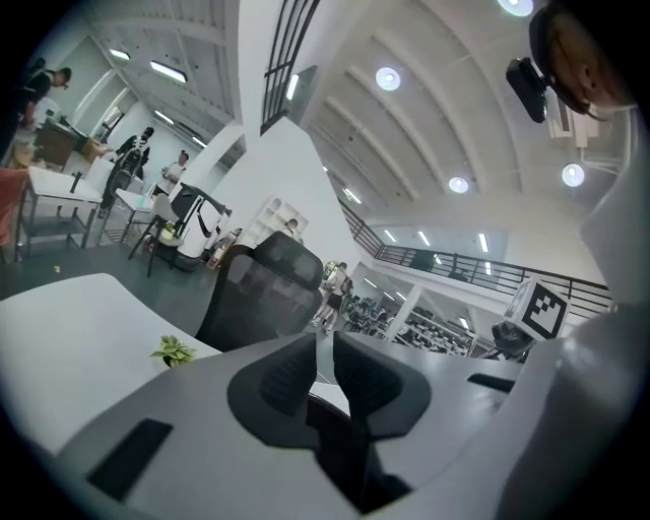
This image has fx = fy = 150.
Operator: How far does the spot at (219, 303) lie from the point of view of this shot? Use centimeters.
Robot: 54.3
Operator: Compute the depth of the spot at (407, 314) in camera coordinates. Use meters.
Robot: 4.074
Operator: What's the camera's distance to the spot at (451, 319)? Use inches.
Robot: 169.8
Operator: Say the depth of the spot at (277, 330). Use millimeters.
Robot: 670
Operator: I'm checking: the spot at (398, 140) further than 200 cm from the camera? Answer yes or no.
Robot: Yes
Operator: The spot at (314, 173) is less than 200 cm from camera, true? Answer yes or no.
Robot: No
